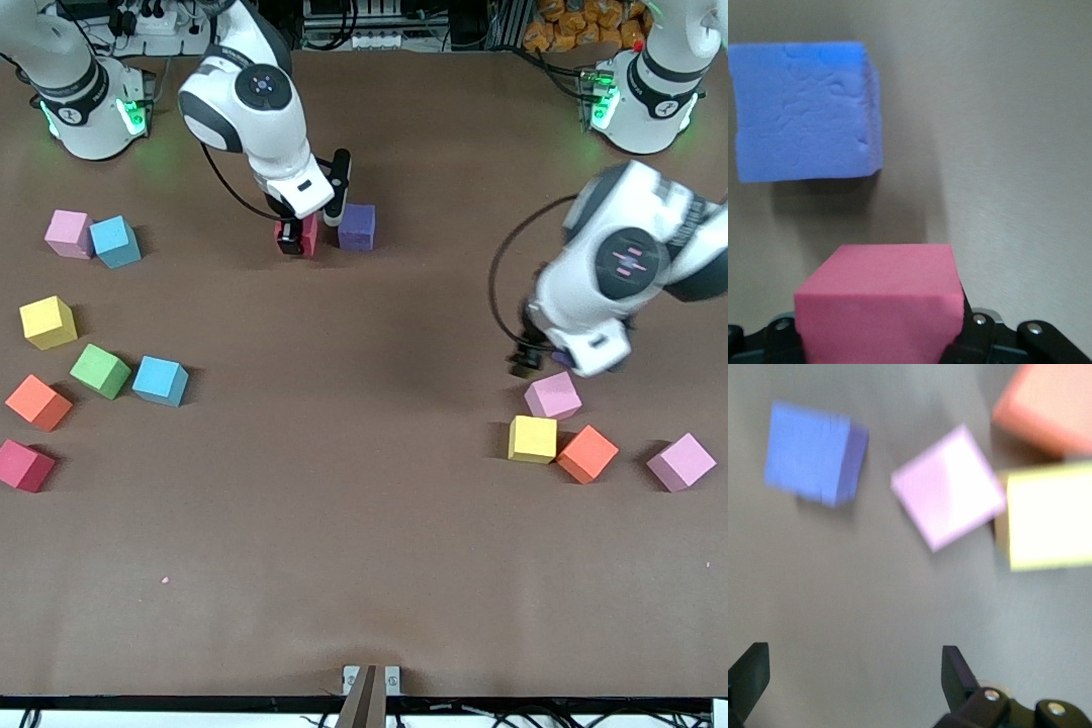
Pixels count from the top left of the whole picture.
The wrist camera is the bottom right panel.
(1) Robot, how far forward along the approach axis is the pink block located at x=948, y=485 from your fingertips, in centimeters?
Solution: approximately 4.9 centimeters
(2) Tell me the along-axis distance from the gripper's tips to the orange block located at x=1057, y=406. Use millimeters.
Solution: approximately 31 millimeters
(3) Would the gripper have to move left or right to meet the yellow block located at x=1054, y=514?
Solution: right
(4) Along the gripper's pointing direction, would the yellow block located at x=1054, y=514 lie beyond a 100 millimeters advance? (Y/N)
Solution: N
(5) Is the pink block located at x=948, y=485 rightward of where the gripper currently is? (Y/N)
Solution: Y
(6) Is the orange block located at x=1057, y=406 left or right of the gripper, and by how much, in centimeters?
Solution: 12.5 centimeters to the right
